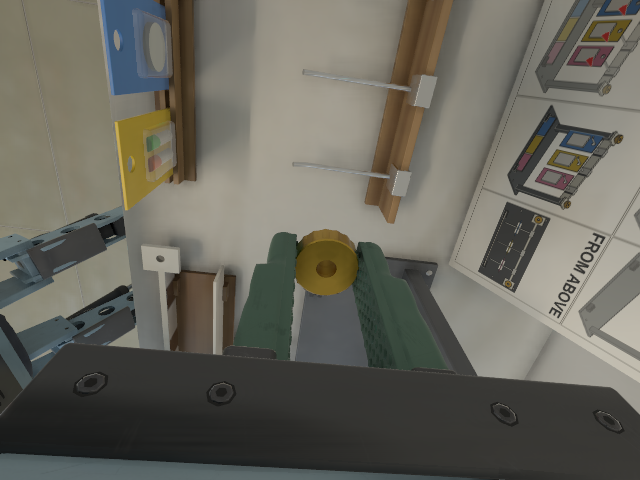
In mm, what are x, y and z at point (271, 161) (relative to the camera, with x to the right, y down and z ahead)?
(-56, -90, 380)

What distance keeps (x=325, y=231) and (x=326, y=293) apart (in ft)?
0.092

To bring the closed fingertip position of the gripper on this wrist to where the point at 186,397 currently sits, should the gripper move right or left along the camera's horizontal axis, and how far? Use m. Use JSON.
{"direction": "left", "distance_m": 0.024}

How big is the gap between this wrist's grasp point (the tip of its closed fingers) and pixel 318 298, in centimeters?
31.3

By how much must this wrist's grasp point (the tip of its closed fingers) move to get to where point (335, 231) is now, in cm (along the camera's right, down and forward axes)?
(0.4, -1.1, -1.1)

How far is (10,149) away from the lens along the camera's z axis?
3.879ft

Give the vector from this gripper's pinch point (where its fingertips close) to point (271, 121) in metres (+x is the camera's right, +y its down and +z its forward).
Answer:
(-0.055, -0.137, 0.209)

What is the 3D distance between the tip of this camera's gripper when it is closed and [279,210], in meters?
0.263

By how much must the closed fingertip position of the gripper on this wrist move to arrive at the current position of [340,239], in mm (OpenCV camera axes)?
(6, -8, -17)

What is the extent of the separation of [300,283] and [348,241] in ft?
0.091

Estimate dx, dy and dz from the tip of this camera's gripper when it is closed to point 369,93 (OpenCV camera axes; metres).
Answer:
(0.050, -0.163, 0.199)

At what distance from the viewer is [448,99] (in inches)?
14.02

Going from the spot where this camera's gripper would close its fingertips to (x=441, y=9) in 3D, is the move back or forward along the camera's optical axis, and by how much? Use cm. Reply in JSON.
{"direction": "forward", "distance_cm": 11.8}

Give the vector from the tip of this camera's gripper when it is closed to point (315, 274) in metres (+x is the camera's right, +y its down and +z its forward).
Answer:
(-0.004, 0.007, -0.011)

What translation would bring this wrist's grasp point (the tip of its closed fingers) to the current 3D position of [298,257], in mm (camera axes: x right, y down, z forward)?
(-11, 0, -15)

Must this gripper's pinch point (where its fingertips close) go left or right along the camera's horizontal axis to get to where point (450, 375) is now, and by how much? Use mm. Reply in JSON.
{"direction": "right", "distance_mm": 24}

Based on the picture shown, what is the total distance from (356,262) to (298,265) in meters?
0.024

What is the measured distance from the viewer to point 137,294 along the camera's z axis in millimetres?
456

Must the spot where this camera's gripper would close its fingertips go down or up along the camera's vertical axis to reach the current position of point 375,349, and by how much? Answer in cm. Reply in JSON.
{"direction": "down", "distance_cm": 2.7}

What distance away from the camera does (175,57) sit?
0.315m
